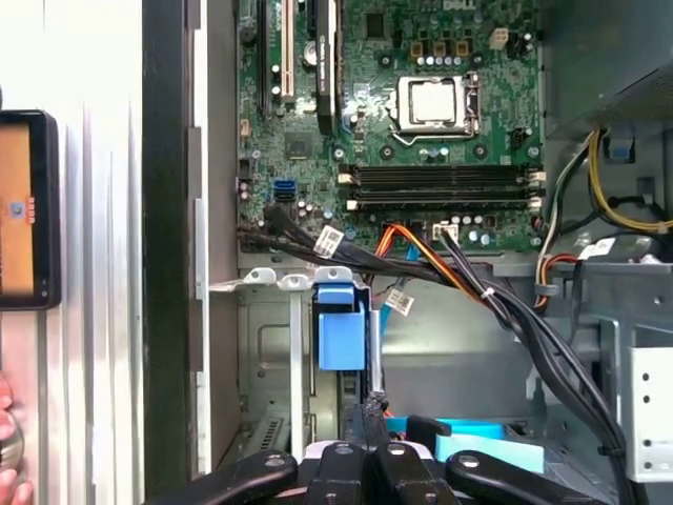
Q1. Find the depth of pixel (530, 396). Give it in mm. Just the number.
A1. 288

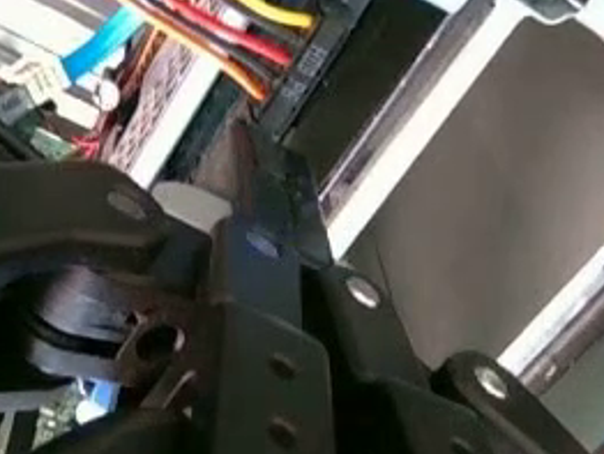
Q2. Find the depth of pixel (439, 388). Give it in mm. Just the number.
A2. 119

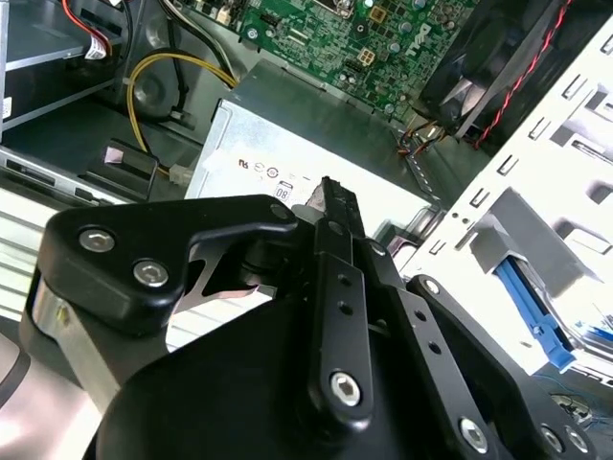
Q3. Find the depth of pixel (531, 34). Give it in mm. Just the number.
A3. 172

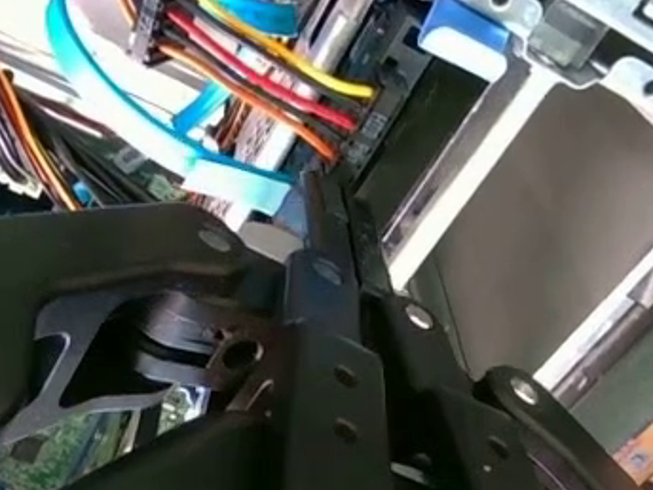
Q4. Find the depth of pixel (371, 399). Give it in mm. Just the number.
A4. 91

